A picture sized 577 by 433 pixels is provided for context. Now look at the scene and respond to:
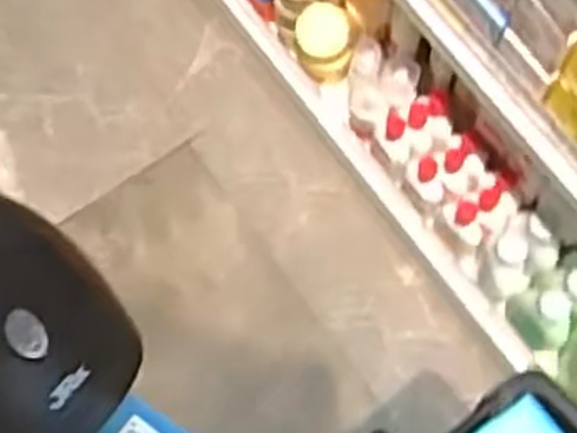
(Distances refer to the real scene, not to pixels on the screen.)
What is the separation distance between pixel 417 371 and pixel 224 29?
1.953ft

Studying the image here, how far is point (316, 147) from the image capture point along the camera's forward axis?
4.679ft

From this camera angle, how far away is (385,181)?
48.62 inches

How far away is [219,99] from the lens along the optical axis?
1.492 metres

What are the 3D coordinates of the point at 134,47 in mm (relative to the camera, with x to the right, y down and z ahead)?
(-245, -269, 1550)

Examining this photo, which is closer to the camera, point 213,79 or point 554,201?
point 554,201

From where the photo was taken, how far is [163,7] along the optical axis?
5.059ft

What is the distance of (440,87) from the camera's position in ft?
3.955

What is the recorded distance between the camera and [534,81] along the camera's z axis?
0.887 m

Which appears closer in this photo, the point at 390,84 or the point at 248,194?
the point at 390,84

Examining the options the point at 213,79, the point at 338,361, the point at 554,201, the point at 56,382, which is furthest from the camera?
the point at 213,79

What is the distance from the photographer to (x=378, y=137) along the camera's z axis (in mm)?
1212

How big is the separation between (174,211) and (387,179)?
1.108 ft

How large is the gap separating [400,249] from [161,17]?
544mm

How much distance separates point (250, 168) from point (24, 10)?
0.467 meters

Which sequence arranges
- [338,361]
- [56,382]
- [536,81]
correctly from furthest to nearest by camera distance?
[338,361]
[536,81]
[56,382]

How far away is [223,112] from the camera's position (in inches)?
58.32

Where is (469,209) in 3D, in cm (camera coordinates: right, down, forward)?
(21.1, -0.8, 113.3)

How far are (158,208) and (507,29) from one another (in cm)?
67.5

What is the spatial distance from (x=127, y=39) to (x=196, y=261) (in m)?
0.402

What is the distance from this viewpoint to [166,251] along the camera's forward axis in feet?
4.591

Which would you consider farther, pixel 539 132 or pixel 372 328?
pixel 372 328

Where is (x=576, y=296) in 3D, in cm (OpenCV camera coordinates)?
(32.2, 9.0, 109.0)
